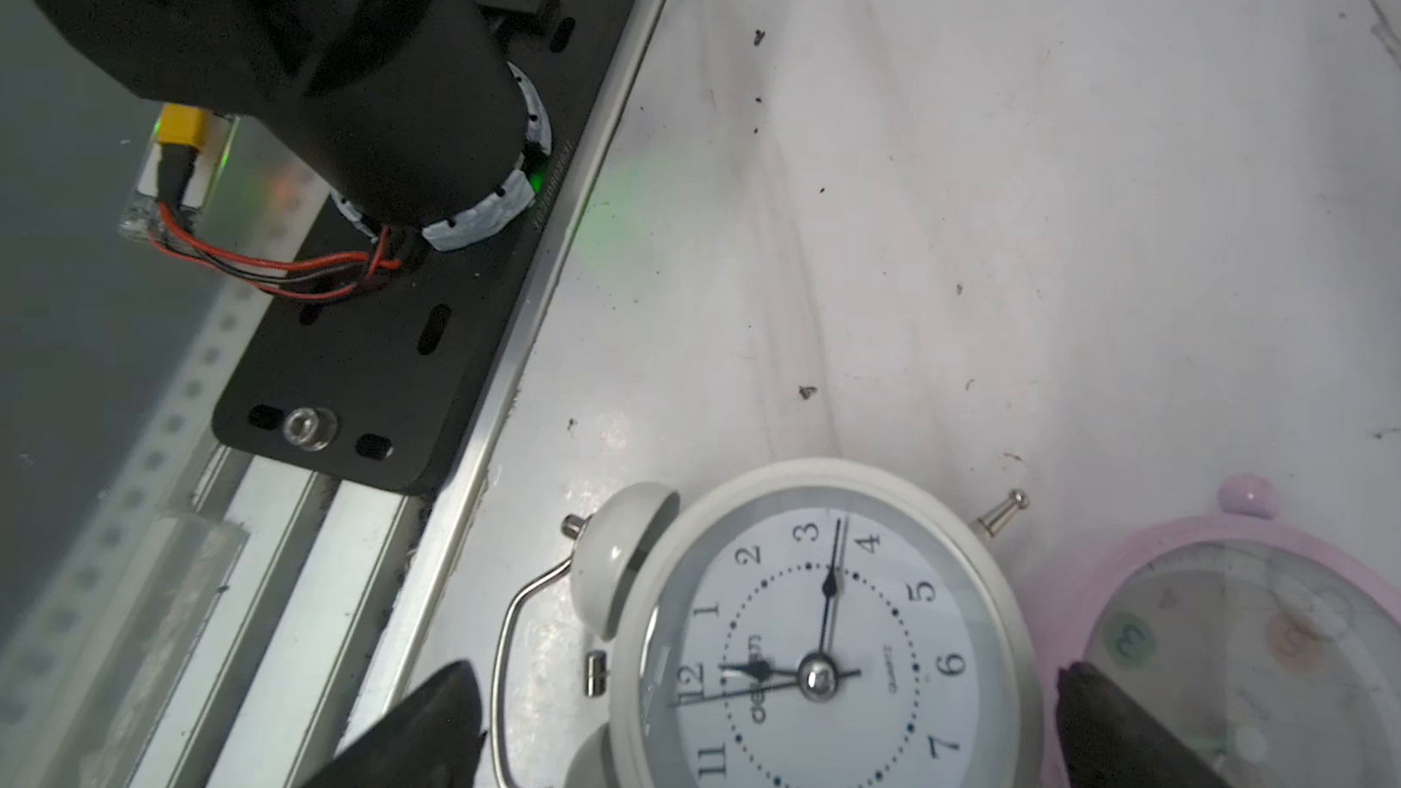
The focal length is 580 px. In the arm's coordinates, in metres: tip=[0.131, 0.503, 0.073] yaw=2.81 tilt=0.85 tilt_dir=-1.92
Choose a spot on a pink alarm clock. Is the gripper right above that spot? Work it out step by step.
Pink alarm clock: pixel (1284, 679)
Going straight down, the gripper lands at: (773, 685)
Offset right in the image ≈ 0.111 m
Offset up in the image ≈ 0.000 m
Image right, in the arm's axes = (cos(yaw), sin(yaw)) = (cos(2.81), sin(2.81)) = (-0.946, 0.326)
Image up, in the arm's axes = (-sin(yaw), cos(yaw)) = (-0.326, -0.946)
Move = offset right × image right + offset up × image up = 0.111 × (-0.946, 0.326) + 0.000 × (-0.326, -0.946) = (-0.105, 0.036) m
Goal = tip + move = (0.131, 0.503) + (-0.105, 0.036) = (0.026, 0.539) m
Distance to move = √((-0.105)² + 0.036²) = 0.111 m
Lined up (within 0.02 m)? 0.111 ≥ 0.02, so no
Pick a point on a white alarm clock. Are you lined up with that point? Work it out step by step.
White alarm clock: pixel (858, 616)
Going straight down, the gripper lands at: (773, 685)
Offset right in the image ≈ 0.016 m
Offset up in the image ≈ 0.011 m
Image right, in the arm's axes = (cos(yaw), sin(yaw)) = (cos(2.81), sin(2.81)) = (-0.946, 0.326)
Image up, in the arm's axes = (-sin(yaw), cos(yaw)) = (-0.326, -0.946)
Move = offset right × image right + offset up × image up = 0.016 × (-0.946, 0.326) + 0.011 × (-0.326, -0.946) = (-0.019, -0.005) m
Goal = tip + move = (0.131, 0.503) + (-0.019, -0.005) = (0.112, 0.498) m
Distance to move = √((-0.019)² + (-0.005)²) = 0.01965 m
Lined up (within 0.02 m)? 0.01965 < 0.02, so yes
